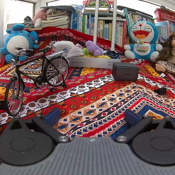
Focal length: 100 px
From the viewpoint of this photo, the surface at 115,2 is 42.2 centimetres away.
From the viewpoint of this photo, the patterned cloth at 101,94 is 20.3 centimetres away.
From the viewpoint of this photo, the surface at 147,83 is 25.0 centimetres away.
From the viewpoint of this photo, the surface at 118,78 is 25.2 centimetres away.
